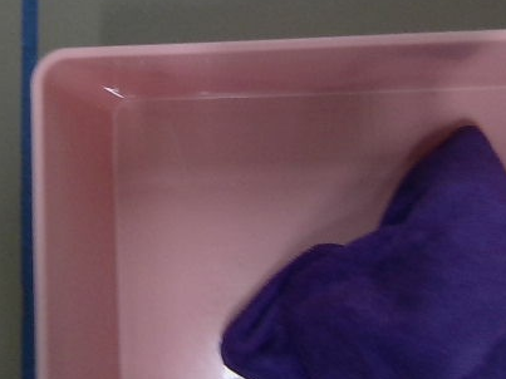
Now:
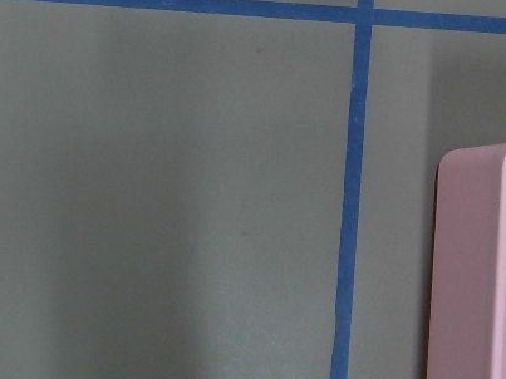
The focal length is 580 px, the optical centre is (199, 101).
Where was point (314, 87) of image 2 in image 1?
out of view
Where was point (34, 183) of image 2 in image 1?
out of view
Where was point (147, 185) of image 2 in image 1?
out of view
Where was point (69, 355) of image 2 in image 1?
out of view
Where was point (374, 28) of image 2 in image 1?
out of view
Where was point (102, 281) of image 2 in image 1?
out of view
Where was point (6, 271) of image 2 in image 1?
out of view
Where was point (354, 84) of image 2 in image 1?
[24, 42]
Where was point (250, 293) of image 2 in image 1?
out of view
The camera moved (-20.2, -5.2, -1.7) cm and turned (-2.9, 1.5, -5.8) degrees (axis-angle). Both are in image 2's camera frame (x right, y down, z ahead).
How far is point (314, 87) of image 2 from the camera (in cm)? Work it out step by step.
Same point in image 1: out of view, so can't triangulate
Depth by eye ≈ 35.5 cm
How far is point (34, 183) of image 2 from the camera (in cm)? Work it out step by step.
Same point in image 1: out of view, so can't triangulate
Depth by eye ≈ 35.9 cm
